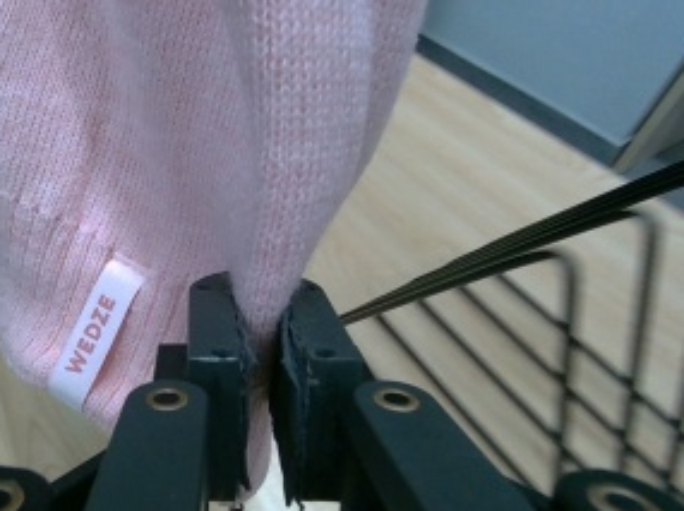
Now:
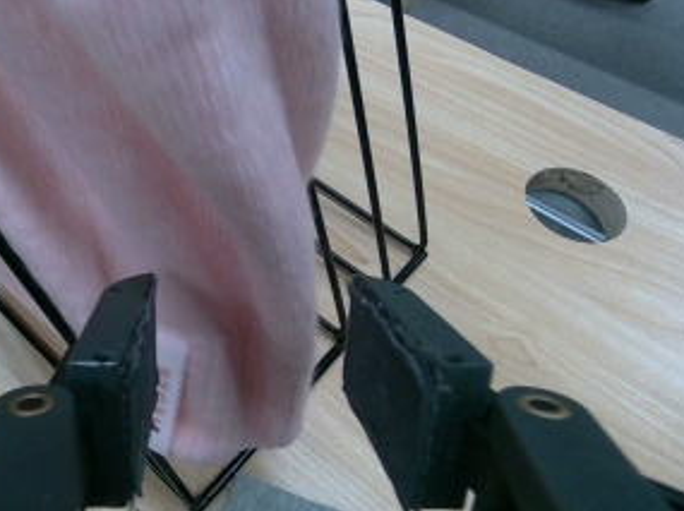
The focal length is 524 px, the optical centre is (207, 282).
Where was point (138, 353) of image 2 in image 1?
on the gripper
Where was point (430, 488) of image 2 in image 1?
on the gripper
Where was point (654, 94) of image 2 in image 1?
out of view
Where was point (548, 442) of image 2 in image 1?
on the gripper
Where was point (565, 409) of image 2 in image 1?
on the gripper
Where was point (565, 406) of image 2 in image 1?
on the gripper
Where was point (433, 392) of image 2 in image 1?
on the gripper
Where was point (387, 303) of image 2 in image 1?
on the gripper
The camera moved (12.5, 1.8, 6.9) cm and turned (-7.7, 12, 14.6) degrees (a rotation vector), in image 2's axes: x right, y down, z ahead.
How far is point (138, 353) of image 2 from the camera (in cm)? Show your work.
Match in image 1: it moves with the camera, so can't triangulate
Estimated depth: about 7.8 cm
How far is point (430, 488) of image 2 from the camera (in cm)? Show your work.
Match in image 1: it moves with the camera, so can't triangulate
Estimated depth: about 7.2 cm
